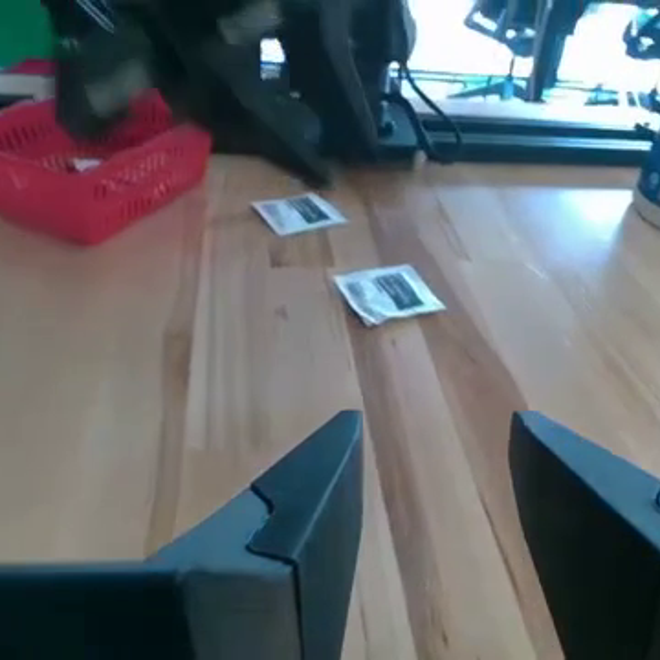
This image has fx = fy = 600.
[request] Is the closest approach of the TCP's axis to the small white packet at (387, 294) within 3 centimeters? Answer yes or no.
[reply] no
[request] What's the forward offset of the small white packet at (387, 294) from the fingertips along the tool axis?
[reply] 0.27 meters
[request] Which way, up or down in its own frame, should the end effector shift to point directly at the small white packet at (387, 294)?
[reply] down
